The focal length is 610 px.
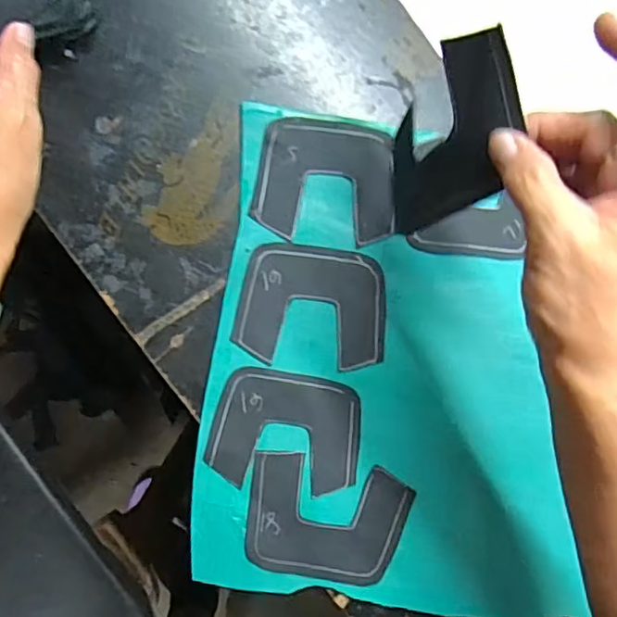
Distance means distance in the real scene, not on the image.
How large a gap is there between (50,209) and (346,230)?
188 mm

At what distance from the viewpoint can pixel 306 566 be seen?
0.404 m

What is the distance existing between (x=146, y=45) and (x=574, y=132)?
0.866ft

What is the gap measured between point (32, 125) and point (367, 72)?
220 mm

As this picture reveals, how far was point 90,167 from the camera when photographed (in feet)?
1.266

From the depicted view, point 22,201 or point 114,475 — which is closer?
point 22,201

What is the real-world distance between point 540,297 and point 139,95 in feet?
0.909

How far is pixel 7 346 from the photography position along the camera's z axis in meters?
1.059

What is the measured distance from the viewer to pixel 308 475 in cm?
40.7

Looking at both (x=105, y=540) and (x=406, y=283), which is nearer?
(x=406, y=283)

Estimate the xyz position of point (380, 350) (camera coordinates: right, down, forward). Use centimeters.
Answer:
(4.8, 2.8, 41.0)

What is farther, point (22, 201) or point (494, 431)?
point (494, 431)

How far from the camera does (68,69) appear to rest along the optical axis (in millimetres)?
384

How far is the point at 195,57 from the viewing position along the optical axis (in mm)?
395

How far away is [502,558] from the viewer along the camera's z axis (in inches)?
16.44

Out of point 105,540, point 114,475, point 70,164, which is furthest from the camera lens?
point 114,475

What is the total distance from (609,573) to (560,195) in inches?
6.91

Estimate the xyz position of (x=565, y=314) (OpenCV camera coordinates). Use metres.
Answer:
(0.107, 0.003, 0.255)

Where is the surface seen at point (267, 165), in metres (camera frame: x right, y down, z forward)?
(-0.027, -0.094, 0.401)

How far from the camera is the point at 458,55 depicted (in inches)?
11.82

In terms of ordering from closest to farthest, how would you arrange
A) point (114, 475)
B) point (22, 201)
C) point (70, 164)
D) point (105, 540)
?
1. point (22, 201)
2. point (70, 164)
3. point (105, 540)
4. point (114, 475)

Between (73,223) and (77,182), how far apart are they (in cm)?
2.6

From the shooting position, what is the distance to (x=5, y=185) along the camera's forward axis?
289mm
